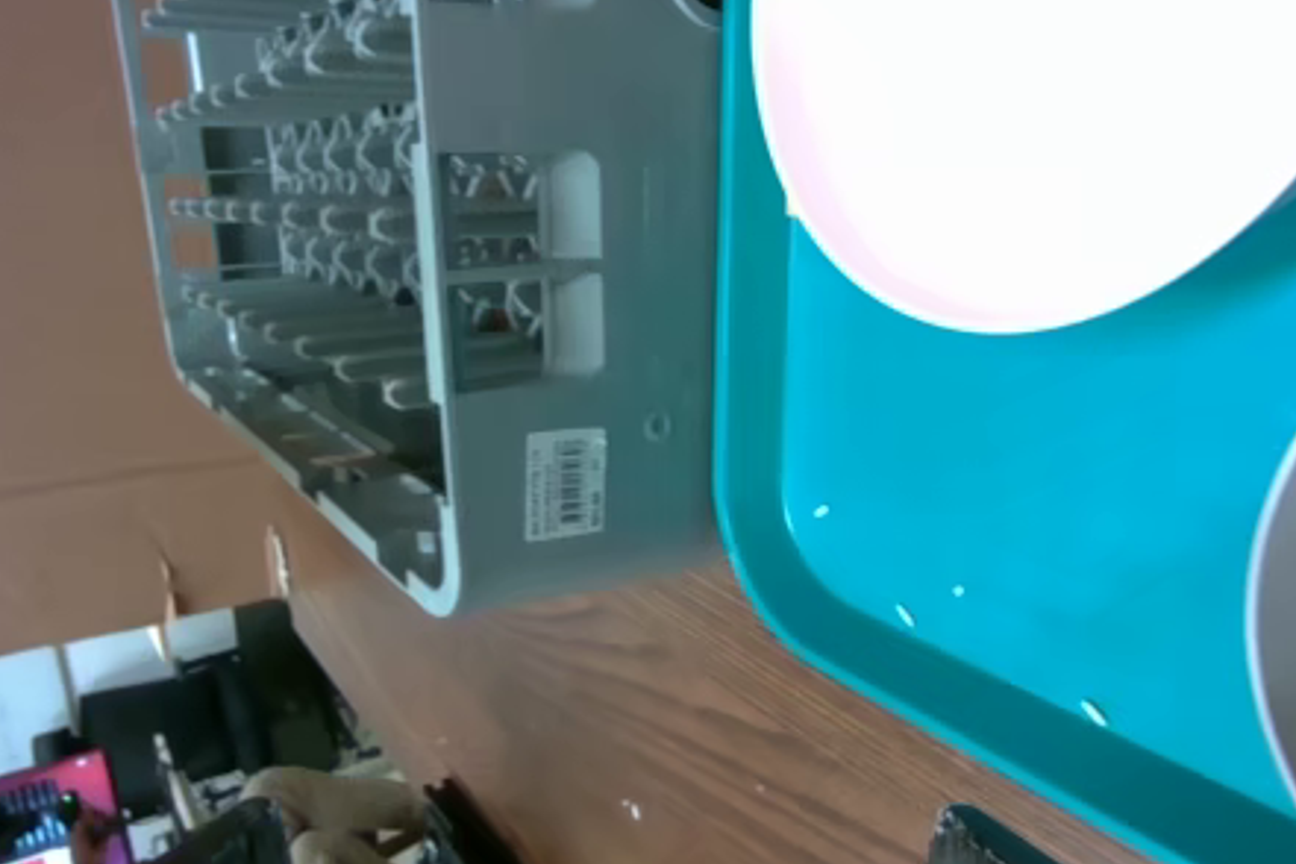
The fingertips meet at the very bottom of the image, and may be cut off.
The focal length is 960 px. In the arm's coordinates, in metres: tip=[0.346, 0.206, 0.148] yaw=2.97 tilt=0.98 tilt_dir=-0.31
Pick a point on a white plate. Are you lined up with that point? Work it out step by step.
White plate: pixel (1038, 130)
Where the gripper would land if lowered straight down: (1294, 552)
Gap right in the image: about -0.061 m
Gap up in the image: about 0.076 m
Image right, in the arm's axes = (cos(yaw), sin(yaw)) = (cos(2.97), sin(2.97)) = (-0.985, 0.171)
Image up, in the arm's axes = (-sin(yaw), cos(yaw)) = (-0.171, -0.985)
Move = gap right * image right + gap up * image up = -0.061 * (-0.985, 0.171) + 0.076 * (-0.171, -0.985) = (0.047, -0.085) m
Goal = tip + move = (0.346, 0.206) + (0.047, -0.085) = (0.393, 0.121) m
Distance to move = sqrt(0.047^2 + (-0.085)^2) = 0.097 m
Lined up (within 0.02 m)? 0.097 >= 0.02, so no
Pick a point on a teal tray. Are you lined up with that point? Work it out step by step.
Teal tray: pixel (994, 489)
Where the gripper would land if lowered straight down: (1294, 552)
Gap right in the image: about -0.064 m
Gap up in the image: about -0.005 m (measured in the arm's xy plane; from this camera angle, the point appears above the landing spot)
Image right, in the arm's axes = (cos(yaw), sin(yaw)) = (cos(2.97), sin(2.97)) = (-0.985, 0.171)
Image up, in the arm's axes = (-sin(yaw), cos(yaw)) = (-0.171, -0.985)
Move = gap right * image right + gap up * image up = -0.064 * (-0.985, 0.171) + (-0.005) * (-0.171, -0.985) = (0.064, -0.006) m
Goal = tip + move = (0.346, 0.206) + (0.064, -0.006) = (0.410, 0.200) m
Distance to move = sqrt(0.064^2 + (-0.006)^2) = 0.064 m
Lined up (within 0.02 m)? 0.064 >= 0.02, so no
